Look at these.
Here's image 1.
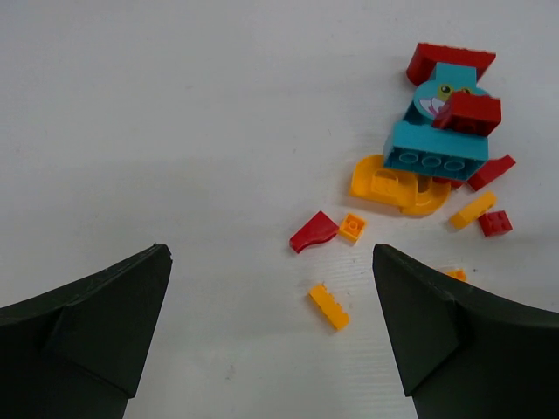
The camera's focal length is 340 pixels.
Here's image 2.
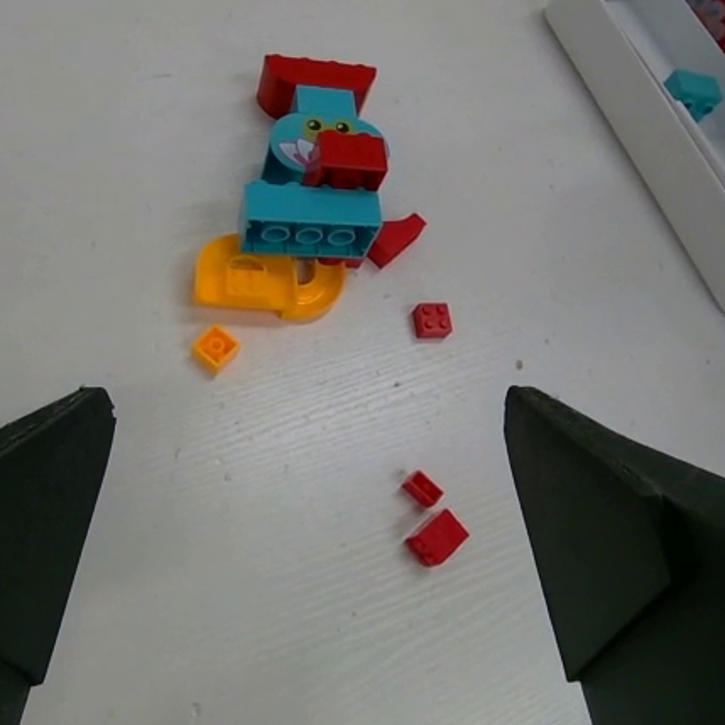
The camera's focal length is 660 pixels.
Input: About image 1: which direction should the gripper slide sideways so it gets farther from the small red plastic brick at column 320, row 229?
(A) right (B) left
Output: (B)
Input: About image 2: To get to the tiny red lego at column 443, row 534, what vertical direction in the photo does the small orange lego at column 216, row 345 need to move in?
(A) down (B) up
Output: (A)
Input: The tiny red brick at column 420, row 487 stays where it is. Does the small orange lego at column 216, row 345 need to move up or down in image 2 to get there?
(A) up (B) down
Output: (B)
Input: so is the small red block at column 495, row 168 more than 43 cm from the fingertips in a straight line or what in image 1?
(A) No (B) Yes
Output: (A)
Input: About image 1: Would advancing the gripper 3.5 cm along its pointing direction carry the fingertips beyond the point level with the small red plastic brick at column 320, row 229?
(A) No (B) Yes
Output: (A)
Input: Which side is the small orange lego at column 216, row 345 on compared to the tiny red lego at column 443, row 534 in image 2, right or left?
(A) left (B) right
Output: (A)
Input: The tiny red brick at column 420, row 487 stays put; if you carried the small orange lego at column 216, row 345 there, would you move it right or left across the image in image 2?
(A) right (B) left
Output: (A)
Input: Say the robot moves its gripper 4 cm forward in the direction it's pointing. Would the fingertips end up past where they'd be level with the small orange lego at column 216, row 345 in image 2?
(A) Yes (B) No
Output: (B)
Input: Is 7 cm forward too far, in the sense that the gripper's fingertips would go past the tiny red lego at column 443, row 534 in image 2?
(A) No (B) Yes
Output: (B)
